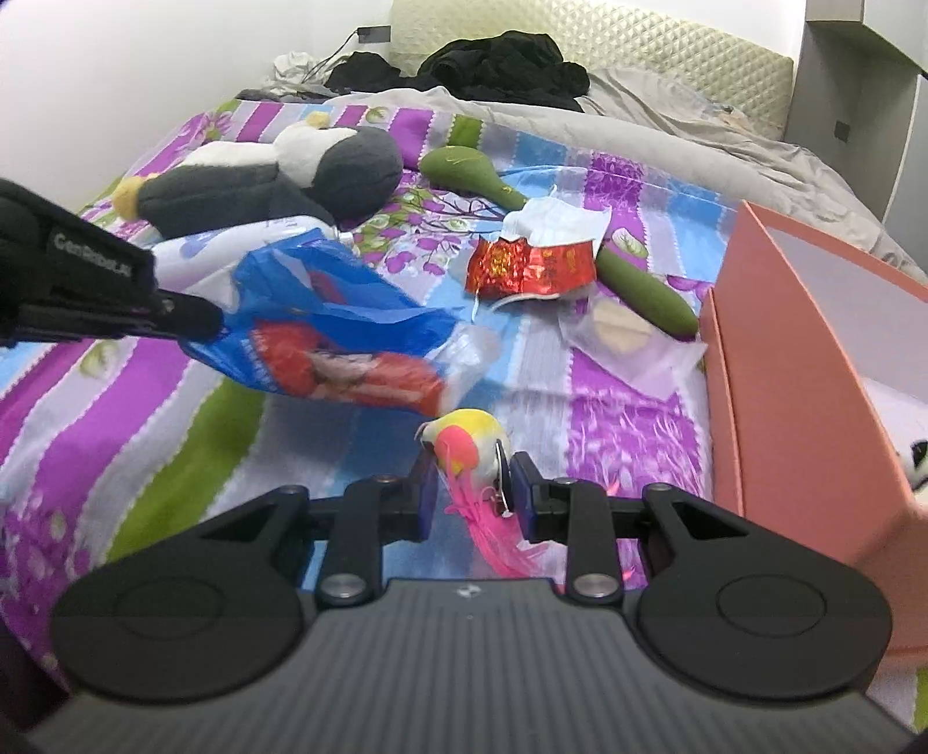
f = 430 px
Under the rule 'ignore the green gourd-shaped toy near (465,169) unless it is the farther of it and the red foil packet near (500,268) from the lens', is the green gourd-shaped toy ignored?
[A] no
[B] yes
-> [A]
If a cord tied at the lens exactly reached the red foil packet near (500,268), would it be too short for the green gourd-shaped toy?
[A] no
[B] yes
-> [B]
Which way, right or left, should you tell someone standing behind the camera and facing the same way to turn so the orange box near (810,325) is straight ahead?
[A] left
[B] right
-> [B]
